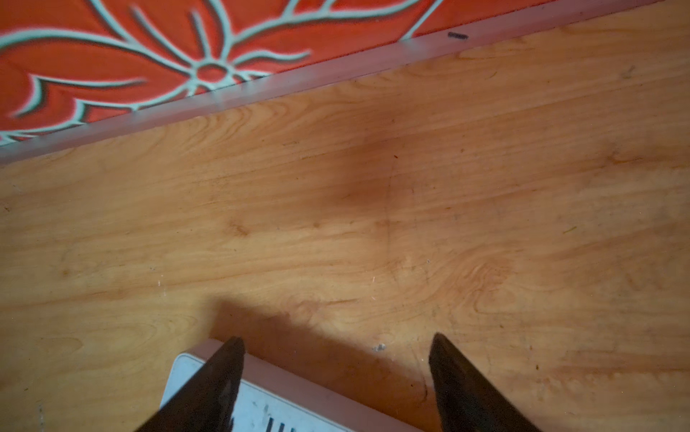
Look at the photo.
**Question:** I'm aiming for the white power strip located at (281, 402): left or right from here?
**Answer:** Going by the photo, left.

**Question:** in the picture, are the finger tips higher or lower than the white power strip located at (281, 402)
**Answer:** In the picture, the finger tips appear higher than the white power strip located at (281, 402).

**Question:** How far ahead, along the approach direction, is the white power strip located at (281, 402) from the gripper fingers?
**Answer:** About 0.4 in along the axis.

